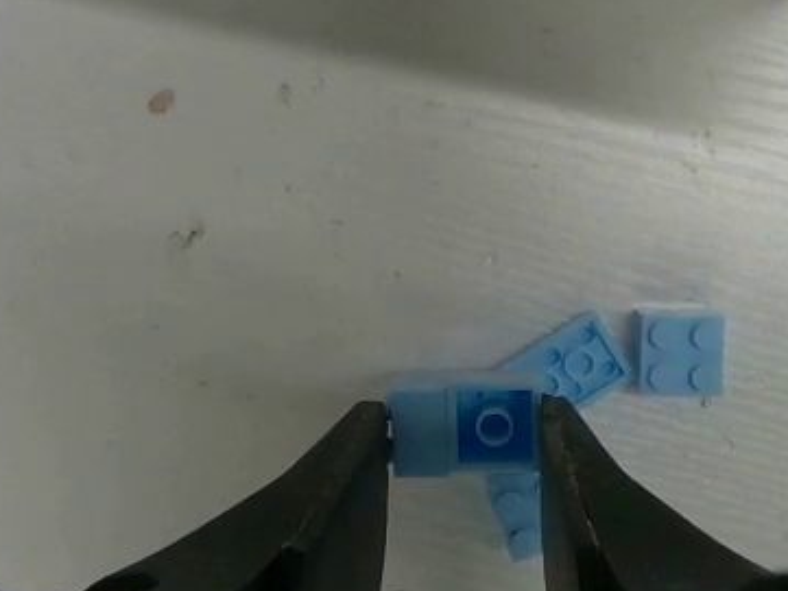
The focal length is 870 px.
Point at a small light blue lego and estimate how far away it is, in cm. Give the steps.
Pixel: (581, 360)
Edges: (546, 335), (589, 404)
Size in pixels = sqrt((589 - 546)^2 + (404 - 335)^2) = 81 px
Physical size: about 1.6 cm
Depth = focal length * physical size / size in pixels = 870 * 1.6 / 81 = 17.2 cm
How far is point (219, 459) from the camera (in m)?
0.177
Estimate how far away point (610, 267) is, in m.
0.173
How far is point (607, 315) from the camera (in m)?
0.174
